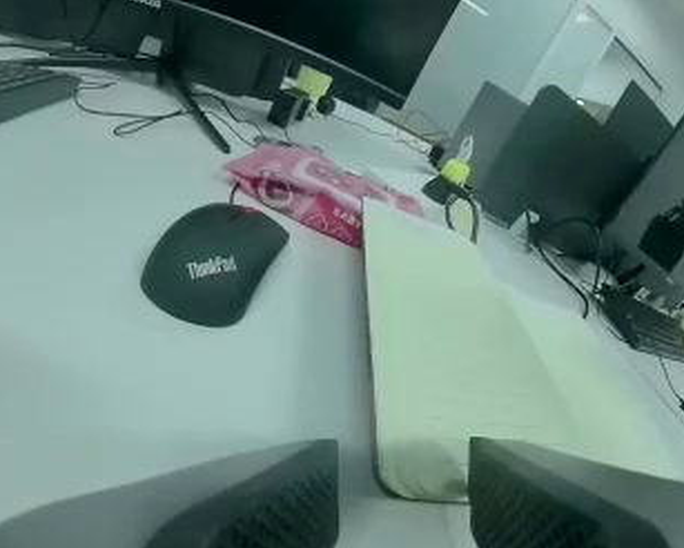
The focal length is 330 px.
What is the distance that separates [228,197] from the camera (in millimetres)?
265

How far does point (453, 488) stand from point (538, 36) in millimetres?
3570

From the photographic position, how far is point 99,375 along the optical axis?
0.386 ft

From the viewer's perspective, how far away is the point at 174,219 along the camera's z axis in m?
0.214

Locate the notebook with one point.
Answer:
(473, 348)

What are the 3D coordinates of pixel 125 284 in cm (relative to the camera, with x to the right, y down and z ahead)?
(-10.7, 0.5, 15.8)

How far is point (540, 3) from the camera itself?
85.95 inches

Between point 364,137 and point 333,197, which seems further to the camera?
point 364,137

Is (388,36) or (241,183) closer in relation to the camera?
(241,183)

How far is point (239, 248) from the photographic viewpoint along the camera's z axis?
0.571 feet

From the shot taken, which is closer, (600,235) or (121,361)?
(121,361)

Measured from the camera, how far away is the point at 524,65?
2.505 meters

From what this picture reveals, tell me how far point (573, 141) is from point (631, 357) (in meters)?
0.365

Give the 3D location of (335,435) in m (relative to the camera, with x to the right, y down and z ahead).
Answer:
(-0.004, 0.069, 0.138)

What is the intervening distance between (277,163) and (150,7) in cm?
25.6

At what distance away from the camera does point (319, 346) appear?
0.582ft

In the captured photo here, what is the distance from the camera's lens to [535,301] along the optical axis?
13.88 inches

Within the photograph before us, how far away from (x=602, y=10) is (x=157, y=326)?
4.048 meters
